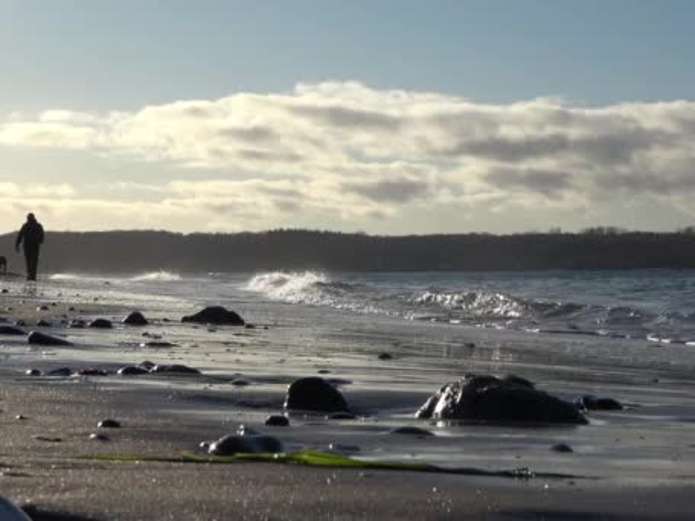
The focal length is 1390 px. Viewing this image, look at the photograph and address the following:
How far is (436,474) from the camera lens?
3.94 m

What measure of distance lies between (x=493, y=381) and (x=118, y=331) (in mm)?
6860

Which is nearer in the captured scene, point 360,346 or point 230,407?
point 230,407

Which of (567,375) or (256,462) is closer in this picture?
(256,462)

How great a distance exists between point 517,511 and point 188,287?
36.6 meters

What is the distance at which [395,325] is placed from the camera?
1821 cm

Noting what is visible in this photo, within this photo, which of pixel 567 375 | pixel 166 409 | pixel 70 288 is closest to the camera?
pixel 166 409

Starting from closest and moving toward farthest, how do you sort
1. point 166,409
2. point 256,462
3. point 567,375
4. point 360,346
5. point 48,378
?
point 256,462 < point 166,409 < point 48,378 < point 567,375 < point 360,346

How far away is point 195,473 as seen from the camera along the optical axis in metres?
3.69

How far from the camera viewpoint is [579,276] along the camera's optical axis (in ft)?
167

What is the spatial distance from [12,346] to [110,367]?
5.31 ft

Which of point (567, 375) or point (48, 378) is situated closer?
point (48, 378)

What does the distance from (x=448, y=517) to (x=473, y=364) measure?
7500mm

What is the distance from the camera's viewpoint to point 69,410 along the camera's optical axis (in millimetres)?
5538

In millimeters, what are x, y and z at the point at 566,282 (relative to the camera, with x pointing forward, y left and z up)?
(41823, -6593, -666)

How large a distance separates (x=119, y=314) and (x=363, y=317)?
550 cm

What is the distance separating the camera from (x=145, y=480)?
3.51 m

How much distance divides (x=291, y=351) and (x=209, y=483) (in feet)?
24.8

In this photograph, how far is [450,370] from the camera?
9.66 meters

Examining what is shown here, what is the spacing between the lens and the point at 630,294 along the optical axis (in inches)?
1179

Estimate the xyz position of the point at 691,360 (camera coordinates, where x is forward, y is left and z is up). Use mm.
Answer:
(12749, -3162, -918)

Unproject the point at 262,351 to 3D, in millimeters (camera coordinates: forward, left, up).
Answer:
(10767, 654, -702)

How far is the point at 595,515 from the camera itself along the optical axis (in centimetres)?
332
